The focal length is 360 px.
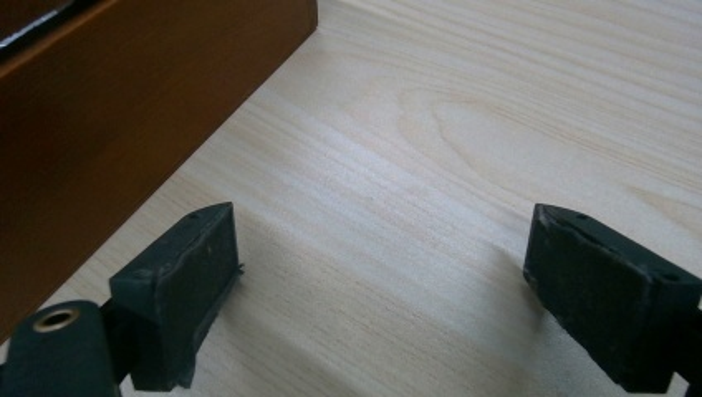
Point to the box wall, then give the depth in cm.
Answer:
(125, 108), 9.2 cm

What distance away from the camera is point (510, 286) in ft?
0.328

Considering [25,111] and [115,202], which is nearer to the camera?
[25,111]

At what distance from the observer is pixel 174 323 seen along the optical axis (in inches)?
2.40

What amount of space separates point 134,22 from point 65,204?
0.157ft

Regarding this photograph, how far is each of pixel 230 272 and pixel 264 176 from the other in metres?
0.038

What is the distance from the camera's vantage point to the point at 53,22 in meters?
0.072

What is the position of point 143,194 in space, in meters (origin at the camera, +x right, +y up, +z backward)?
(-0.064, 0.001, -0.110)

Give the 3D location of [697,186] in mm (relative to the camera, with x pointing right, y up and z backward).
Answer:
(111, 4, -114)

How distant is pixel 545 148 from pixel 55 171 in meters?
0.142

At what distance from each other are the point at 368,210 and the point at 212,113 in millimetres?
62

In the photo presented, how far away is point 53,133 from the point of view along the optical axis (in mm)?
79

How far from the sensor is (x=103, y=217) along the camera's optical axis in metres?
0.101

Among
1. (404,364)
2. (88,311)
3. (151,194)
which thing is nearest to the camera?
(88,311)

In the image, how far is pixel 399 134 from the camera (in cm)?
12.6

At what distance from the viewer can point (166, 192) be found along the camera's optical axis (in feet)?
0.376

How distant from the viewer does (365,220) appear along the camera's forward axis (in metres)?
0.110

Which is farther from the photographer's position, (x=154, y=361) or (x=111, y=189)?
(x=111, y=189)
